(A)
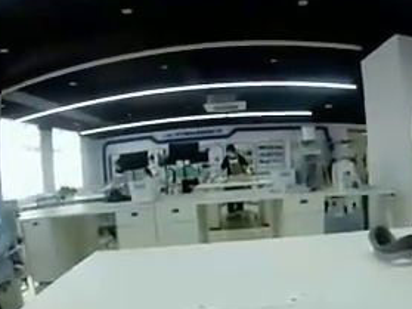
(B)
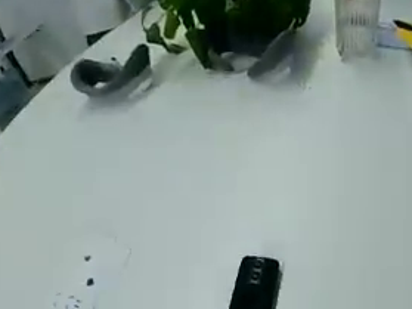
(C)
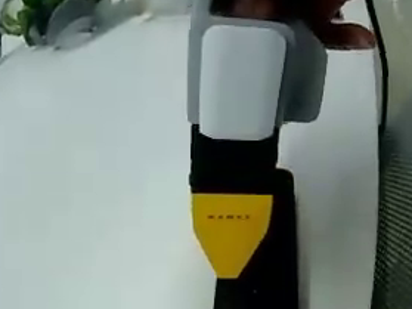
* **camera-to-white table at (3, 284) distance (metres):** 0.16
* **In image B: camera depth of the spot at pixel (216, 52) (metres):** 0.54
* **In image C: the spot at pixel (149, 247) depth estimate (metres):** 0.17
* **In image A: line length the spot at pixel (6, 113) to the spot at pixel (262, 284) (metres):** 3.93
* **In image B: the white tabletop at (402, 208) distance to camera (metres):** 0.28
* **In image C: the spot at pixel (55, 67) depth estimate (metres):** 0.43
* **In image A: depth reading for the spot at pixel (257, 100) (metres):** 4.26
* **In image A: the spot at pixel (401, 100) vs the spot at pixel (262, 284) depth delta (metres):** 1.31
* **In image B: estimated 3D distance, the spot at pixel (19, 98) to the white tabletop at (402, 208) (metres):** 2.68
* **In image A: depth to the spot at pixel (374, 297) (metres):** 0.53
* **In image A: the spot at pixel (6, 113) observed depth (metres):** 3.40
